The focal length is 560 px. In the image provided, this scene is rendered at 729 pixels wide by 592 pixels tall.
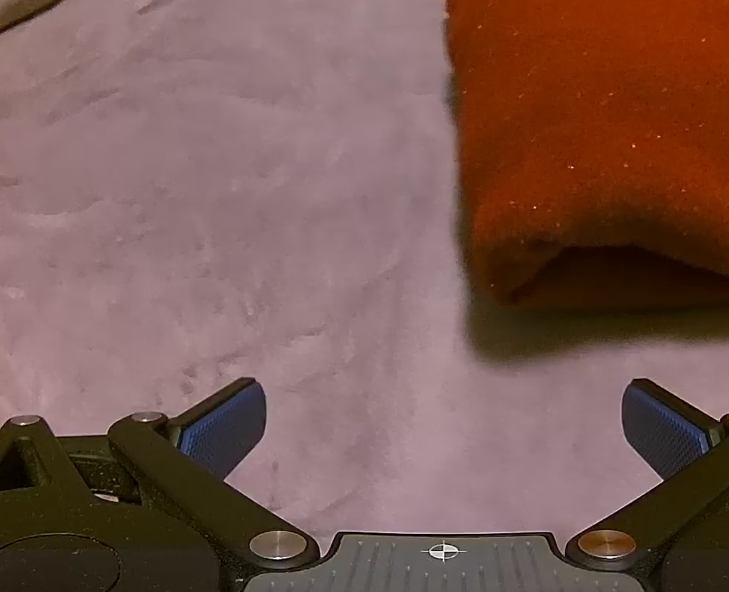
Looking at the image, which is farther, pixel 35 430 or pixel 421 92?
pixel 421 92

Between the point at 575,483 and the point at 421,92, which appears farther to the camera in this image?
the point at 421,92

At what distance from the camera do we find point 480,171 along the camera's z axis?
0.246 m

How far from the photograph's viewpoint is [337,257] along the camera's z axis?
32.0cm

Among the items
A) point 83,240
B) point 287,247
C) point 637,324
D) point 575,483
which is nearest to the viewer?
point 575,483

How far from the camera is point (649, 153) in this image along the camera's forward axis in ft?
0.677

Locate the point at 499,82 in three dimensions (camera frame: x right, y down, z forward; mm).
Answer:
(64, -103, 251)

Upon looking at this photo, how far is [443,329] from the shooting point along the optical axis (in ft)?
0.932

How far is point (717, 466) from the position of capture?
0.239ft

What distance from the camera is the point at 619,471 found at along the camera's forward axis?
22.8 cm

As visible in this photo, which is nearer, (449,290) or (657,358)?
(657,358)

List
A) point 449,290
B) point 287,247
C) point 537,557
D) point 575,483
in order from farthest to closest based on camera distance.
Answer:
point 287,247, point 449,290, point 575,483, point 537,557

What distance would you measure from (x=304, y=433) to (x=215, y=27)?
0.394 m

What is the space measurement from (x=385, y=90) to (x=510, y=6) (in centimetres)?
12.6

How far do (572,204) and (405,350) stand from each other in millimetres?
116

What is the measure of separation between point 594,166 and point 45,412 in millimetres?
335

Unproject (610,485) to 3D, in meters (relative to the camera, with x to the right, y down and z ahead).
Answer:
(0.108, 0.088, 0.226)

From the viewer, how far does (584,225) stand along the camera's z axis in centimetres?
20.9

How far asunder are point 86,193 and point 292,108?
0.176 meters

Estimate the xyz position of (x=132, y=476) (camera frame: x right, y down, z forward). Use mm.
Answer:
(-41, 32, 89)

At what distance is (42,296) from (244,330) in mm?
170

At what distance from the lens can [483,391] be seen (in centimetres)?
26.3

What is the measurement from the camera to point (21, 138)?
0.456 metres
